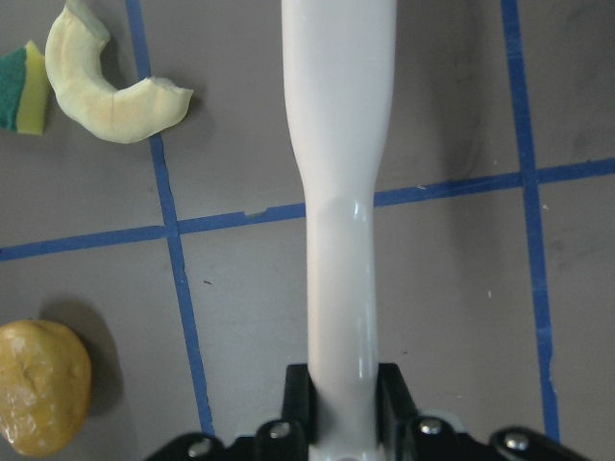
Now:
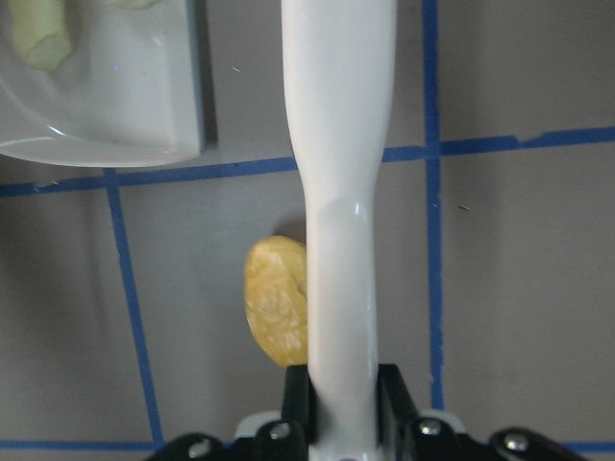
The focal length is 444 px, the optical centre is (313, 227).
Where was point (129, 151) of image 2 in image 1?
out of view
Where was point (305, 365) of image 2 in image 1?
on the gripper
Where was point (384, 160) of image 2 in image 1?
[132, 241]
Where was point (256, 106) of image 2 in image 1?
[12, 196]
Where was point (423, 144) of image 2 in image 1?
[164, 224]
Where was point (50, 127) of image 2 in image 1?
out of view
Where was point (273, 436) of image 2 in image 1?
on the gripper
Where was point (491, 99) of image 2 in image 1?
[217, 180]
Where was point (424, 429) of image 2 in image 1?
on the gripper
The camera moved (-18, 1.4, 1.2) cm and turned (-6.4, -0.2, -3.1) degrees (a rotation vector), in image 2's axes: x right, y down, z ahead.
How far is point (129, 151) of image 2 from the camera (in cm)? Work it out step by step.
In image 1: out of view, so can't triangulate
Depth by eye ≈ 32.7 cm
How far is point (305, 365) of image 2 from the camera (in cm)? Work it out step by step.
In image 1: it moves with the camera, so can't triangulate
Depth by eye ≈ 15.7 cm
